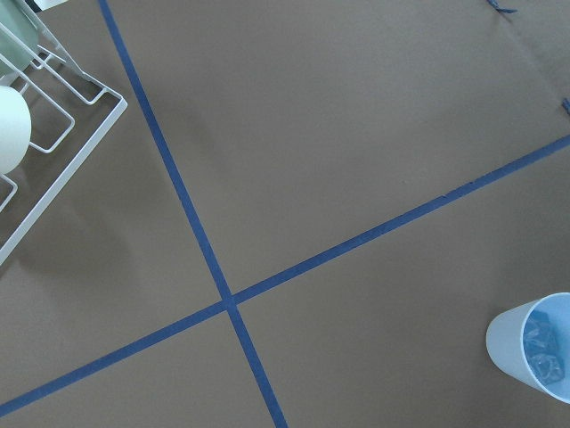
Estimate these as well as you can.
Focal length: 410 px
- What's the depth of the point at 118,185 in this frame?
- 42.1 cm.
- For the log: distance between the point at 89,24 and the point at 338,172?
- 33.1 cm.
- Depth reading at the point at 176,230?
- 40.8 cm.
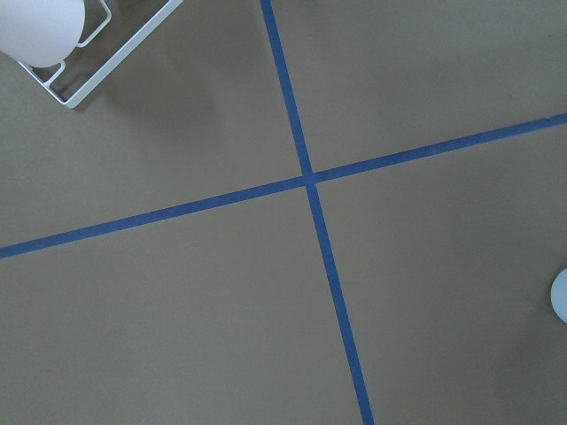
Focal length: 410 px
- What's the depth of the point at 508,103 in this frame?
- 39.0 cm.
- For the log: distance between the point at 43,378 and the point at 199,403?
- 14.9 cm.
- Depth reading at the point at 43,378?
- 38.5 cm.
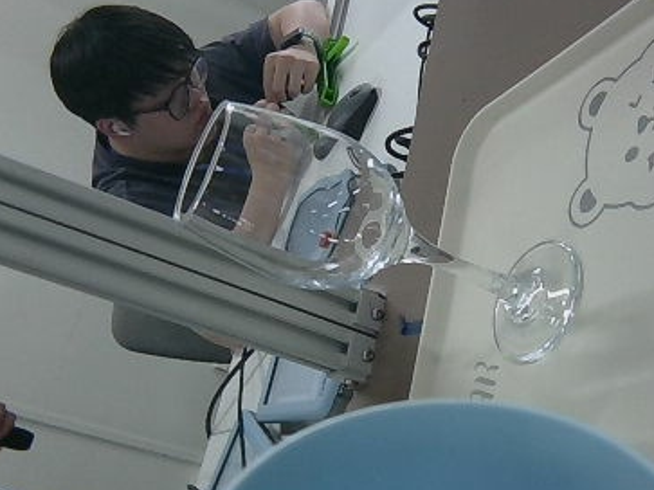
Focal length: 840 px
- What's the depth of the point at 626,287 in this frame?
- 38.9 cm.
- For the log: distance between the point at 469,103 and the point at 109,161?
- 95.1 cm.
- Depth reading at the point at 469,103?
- 62.3 cm.
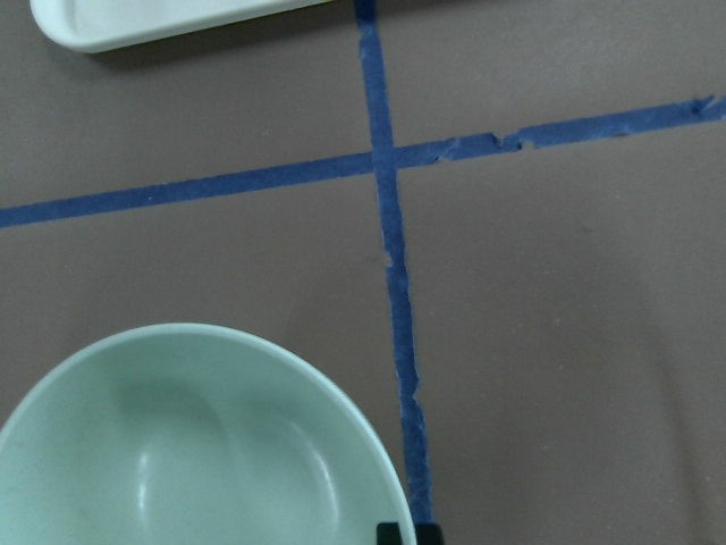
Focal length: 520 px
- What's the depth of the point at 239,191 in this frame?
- 24.4 cm.
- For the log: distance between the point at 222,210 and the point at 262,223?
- 2.1 cm.
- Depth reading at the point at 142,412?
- 19.5 cm.
